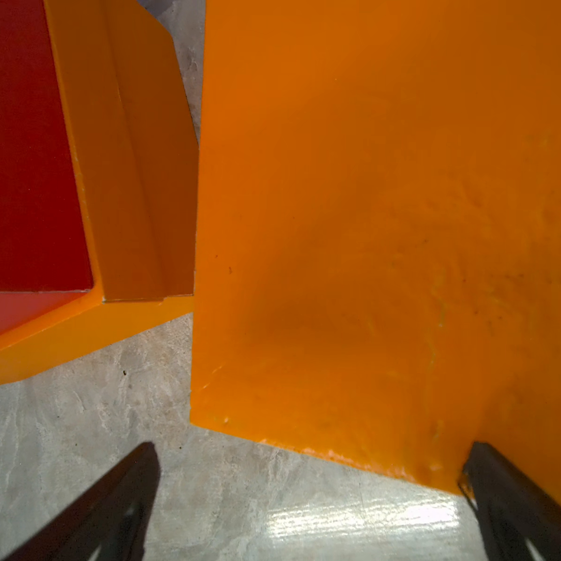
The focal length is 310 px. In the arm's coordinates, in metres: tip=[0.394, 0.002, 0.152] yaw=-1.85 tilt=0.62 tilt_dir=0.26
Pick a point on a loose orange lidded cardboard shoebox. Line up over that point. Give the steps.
Loose orange lidded cardboard shoebox: pixel (475, 194)
Going straight down, the gripper lands at: (340, 437)
Error right in the image ≈ 0.045 m
Error up in the image ≈ 0.078 m
Image right, in the arm's axes = (cos(yaw), sin(yaw)) = (cos(-1.85), sin(-1.85)) = (-0.276, -0.961)
Image up, in the arm's axes = (-sin(yaw), cos(yaw)) = (0.961, -0.276)
Move = error right × image right + error up × image up = 0.045 × (-0.276, -0.961) + 0.078 × (0.961, -0.276) = (0.063, -0.065) m
Goal = tip + move = (0.394, 0.002) + (0.063, -0.065) = (0.457, -0.063) m
Distance to move = √(0.063² + (-0.065)²) = 0.091 m
Lined up to begin with (within 0.02 m)? 0.091 ≥ 0.02, so no
